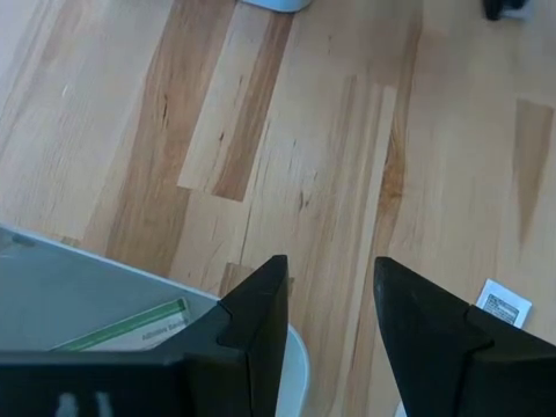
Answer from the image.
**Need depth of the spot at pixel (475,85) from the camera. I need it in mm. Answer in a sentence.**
Seen from the camera, the spot at pixel (475,85) lies at a depth of 276 millimeters.

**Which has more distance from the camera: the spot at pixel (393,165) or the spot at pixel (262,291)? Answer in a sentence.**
From the camera's viewpoint, the farther of the spot at pixel (262,291) and the spot at pixel (393,165) is the spot at pixel (393,165).

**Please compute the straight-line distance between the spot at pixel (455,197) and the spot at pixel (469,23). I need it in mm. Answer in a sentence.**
The actual distance between the spot at pixel (455,197) and the spot at pixel (469,23) is close to 148 millimeters.

